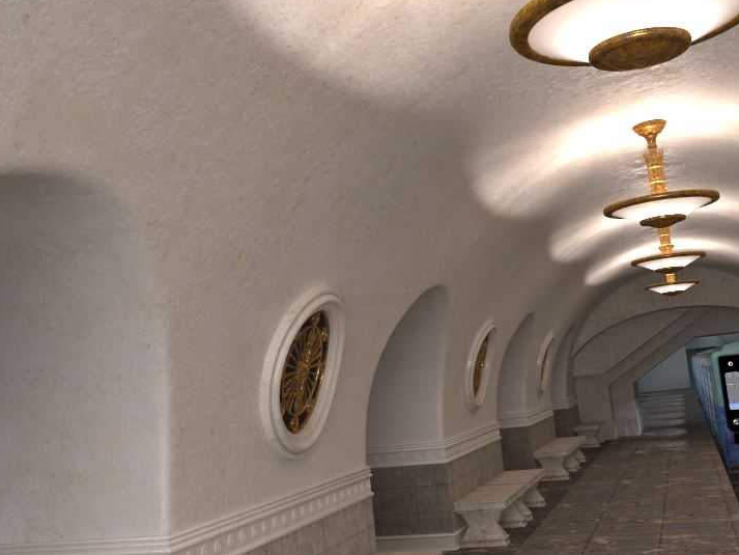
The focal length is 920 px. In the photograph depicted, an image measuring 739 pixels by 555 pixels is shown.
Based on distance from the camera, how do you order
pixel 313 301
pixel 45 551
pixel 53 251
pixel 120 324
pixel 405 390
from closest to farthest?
1. pixel 53 251
2. pixel 120 324
3. pixel 45 551
4. pixel 313 301
5. pixel 405 390

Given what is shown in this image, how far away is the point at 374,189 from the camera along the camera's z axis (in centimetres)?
633

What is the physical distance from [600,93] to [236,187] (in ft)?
11.7

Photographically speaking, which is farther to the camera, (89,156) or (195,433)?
(195,433)

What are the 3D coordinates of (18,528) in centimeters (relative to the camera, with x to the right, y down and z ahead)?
(-199, 142, 522)

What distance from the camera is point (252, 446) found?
591cm

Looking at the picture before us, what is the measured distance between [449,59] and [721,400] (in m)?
14.8

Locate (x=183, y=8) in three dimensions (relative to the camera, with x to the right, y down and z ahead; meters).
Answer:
(-0.72, -1.04, 3.56)

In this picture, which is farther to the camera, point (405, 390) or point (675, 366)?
point (675, 366)

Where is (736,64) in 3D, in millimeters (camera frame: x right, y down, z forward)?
(2670, -1546, 6673)

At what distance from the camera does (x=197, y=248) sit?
187 inches

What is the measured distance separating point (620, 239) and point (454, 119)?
9374mm

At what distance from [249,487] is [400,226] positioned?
2.44 metres

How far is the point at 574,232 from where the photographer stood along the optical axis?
1261cm

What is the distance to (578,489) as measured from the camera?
47.9 feet

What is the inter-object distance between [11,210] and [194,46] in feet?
3.63

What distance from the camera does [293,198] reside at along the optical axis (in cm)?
542

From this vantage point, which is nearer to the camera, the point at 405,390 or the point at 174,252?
the point at 174,252

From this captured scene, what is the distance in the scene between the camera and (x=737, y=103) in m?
7.66

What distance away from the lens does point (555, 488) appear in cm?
1503

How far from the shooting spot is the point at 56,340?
4.90 metres

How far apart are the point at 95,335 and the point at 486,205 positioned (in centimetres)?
472

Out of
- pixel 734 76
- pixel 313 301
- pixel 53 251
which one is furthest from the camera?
pixel 734 76
